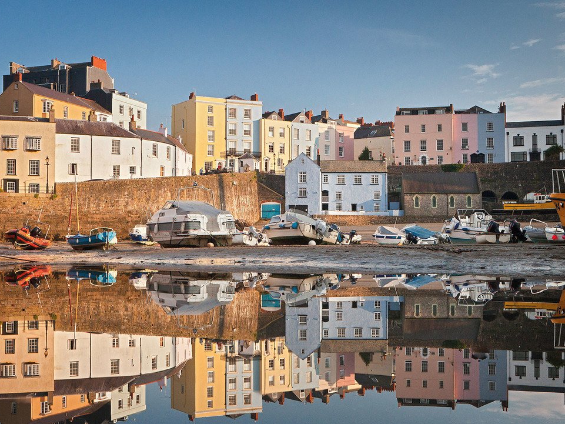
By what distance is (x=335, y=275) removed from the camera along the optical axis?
17.4 m

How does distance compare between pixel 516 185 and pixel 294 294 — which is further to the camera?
pixel 516 185

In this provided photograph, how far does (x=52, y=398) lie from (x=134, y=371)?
1.08 meters

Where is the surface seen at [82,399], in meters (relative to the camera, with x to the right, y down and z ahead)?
(-1.73, 1.62, 4.98)

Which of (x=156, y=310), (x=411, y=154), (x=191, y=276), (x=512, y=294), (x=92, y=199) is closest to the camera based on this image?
(x=156, y=310)

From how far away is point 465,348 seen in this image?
22.3 ft

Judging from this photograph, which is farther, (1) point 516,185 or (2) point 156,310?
(1) point 516,185

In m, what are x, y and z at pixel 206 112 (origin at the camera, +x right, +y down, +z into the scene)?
(-9.63, -12.69, 73.36)

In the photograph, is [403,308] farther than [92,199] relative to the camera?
No

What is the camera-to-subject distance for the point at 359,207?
6186cm

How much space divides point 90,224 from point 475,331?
3868cm

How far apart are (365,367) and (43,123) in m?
46.6

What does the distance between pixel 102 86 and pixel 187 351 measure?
69.1 meters

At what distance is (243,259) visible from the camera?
22213 millimetres

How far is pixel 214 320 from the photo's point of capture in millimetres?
9055

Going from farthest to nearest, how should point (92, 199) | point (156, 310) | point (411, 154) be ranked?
point (411, 154), point (92, 199), point (156, 310)

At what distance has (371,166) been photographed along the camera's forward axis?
6216 centimetres

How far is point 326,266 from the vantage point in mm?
19541

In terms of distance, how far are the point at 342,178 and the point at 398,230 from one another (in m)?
24.4

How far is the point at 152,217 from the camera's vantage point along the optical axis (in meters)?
34.3

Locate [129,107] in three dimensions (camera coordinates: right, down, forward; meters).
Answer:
(-18.15, -12.43, 68.47)

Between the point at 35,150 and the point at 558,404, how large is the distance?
4718cm

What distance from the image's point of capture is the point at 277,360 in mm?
6262
